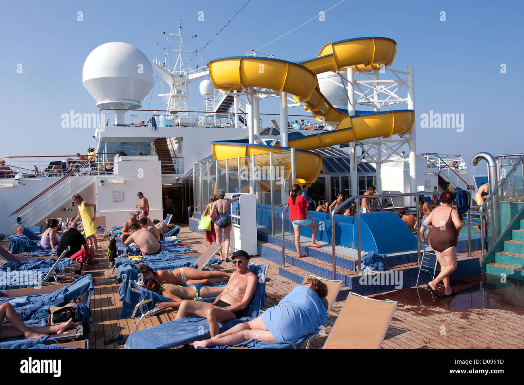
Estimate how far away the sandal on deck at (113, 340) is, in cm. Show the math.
Endpoints: (103, 343), (123, 335)
Physical size ~ 25.1 cm
Apparent size = sqrt((123 - 103)**2 + (343 - 335)**2) = 22 px
Focal length ~ 370 px
Distance from the camera = focal length * physical size / apparent size = 370 * 25.1 / 22 = 422.1 cm
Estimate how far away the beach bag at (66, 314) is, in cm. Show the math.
Endpoints: (49, 314), (80, 311)
Physical size ~ 35.0 cm
Apparent size = sqrt((80 - 49)**2 + (314 - 311)**2) = 31 px
Distance from the camera = focal length * physical size / apparent size = 370 * 35.0 / 31 = 417.7 cm
